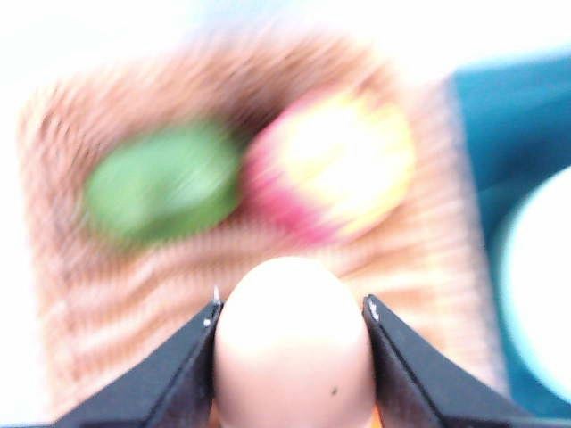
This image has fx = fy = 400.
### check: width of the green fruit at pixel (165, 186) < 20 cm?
Yes

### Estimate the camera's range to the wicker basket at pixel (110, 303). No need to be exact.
22 cm

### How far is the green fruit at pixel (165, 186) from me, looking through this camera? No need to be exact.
19 cm

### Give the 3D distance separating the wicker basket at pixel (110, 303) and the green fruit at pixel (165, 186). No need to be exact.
8 cm

